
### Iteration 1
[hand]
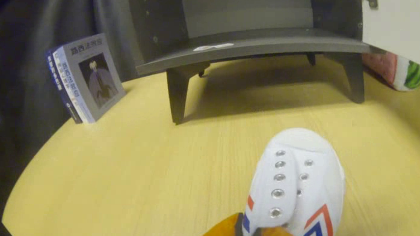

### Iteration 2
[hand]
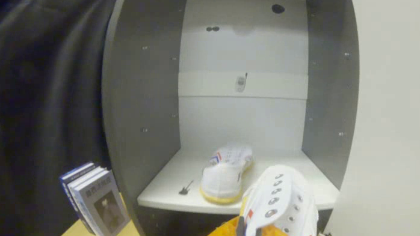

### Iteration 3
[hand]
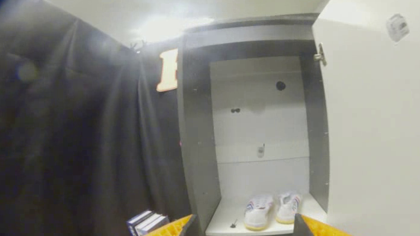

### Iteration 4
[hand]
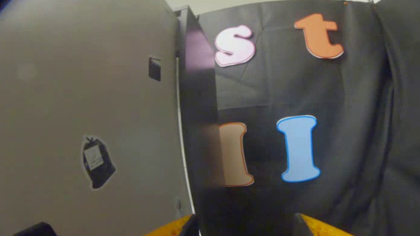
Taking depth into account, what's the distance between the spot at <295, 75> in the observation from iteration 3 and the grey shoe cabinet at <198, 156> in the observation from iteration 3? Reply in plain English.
The distance is about 49.5 centimetres.
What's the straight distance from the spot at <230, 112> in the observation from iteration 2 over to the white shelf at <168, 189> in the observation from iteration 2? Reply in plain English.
That's roughly 28.2 centimetres.
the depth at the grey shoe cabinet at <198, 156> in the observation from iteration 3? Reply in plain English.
The grey shoe cabinet at <198, 156> in the observation from iteration 3 sits about 51.4 centimetres away.
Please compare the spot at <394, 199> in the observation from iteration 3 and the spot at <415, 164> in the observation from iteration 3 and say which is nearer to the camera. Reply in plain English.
The spot at <415, 164> in the observation from iteration 3, by the look of it.
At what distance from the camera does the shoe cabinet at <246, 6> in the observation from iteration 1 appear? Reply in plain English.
Its depth is about 43.8 centimetres.
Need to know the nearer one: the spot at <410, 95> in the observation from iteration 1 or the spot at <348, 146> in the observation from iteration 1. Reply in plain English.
The spot at <348, 146> in the observation from iteration 1 is closest.
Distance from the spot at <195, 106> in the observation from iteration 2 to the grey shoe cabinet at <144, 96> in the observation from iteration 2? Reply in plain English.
It comes to 20.5 centimetres.
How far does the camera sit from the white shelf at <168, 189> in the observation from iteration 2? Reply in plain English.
Estimated at 31.6 centimetres.
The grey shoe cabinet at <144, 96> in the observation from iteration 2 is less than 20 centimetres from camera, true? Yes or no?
no
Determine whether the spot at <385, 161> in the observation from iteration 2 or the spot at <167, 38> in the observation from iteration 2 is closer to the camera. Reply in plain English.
The spot at <385, 161> in the observation from iteration 2 is in front.
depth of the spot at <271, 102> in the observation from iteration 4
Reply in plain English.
It's about 74.3 centimetres away.
